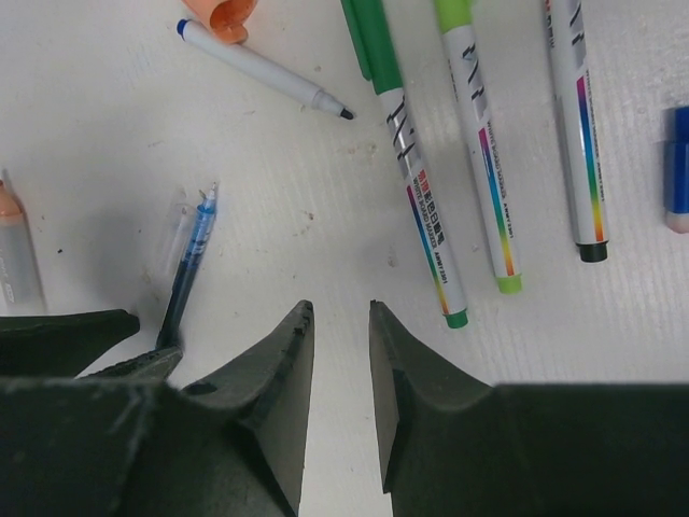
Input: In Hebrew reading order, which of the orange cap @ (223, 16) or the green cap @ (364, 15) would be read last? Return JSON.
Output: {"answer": "the orange cap"}
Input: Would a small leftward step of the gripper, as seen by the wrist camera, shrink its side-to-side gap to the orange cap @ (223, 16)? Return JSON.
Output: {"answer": "yes"}
